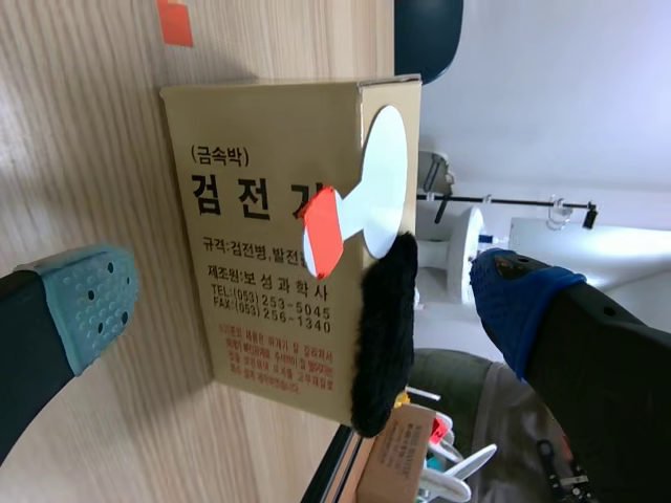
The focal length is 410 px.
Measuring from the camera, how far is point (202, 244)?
217 millimetres

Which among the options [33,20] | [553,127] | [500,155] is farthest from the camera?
[500,155]

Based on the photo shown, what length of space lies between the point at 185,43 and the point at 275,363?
175 mm

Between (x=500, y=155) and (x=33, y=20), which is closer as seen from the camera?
(x=33, y=20)

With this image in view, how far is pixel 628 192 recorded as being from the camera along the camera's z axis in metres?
2.222

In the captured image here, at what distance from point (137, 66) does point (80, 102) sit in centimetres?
3.5

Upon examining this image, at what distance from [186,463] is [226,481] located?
0.187ft

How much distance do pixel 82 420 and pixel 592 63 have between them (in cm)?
169.6

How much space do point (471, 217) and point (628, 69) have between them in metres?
0.954

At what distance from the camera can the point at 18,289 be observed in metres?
0.074

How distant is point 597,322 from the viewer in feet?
0.242

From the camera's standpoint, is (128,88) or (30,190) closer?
(30,190)

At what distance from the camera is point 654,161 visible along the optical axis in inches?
74.47

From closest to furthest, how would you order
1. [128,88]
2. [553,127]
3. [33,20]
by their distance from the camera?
[33,20] → [128,88] → [553,127]

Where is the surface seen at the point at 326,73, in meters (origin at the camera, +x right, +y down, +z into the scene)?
(-0.013, -0.152, 0.355)

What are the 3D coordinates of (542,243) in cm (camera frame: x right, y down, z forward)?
(121.4, -3.3, 246.3)

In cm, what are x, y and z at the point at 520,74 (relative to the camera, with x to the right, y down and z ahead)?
(66.2, -64.5, 150.2)

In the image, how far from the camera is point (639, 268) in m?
2.298

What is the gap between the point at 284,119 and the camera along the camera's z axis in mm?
170

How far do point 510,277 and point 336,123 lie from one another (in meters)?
0.095

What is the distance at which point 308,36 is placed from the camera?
320mm

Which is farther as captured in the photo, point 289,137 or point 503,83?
point 503,83

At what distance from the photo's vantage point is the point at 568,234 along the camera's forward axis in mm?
2377
